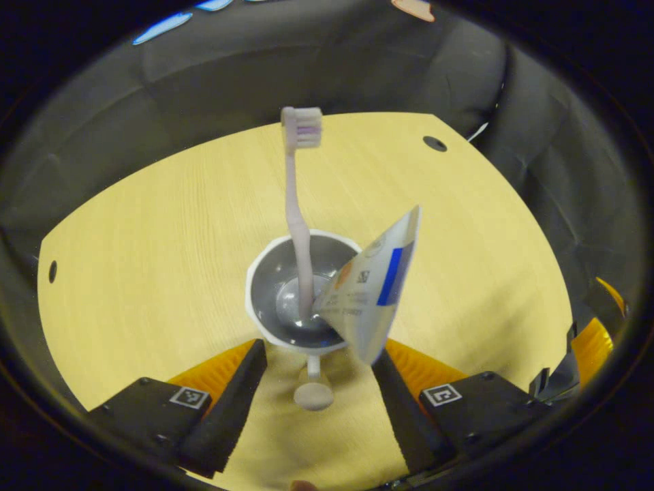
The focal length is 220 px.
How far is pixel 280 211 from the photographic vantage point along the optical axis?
27.4cm

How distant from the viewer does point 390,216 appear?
29.1cm

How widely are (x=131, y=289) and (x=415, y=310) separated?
0.38m

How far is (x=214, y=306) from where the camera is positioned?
0.725ft

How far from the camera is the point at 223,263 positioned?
24.0 cm

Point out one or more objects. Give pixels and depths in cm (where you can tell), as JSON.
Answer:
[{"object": "white cup", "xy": [283, 337]}, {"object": "toothpaste tube", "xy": [375, 296]}, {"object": "pale toothbrush", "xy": [296, 218]}, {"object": "wooden desktop", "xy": [147, 273], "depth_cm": 22.1}]

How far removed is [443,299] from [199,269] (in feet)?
1.04

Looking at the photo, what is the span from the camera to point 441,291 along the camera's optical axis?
0.26 m

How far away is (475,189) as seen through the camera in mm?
352

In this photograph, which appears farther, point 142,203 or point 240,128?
point 240,128

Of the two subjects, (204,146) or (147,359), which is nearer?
(147,359)

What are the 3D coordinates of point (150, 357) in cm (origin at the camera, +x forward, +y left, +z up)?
(17.9, 23.1, -16.7)

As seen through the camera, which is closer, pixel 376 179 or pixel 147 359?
pixel 147 359

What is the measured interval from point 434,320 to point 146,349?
0.39m

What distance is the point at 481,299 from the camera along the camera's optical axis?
261mm

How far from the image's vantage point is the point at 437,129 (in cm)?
42.0

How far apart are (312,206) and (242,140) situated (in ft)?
0.69

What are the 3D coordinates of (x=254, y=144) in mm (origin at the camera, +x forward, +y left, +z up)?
(326, 122, 199)
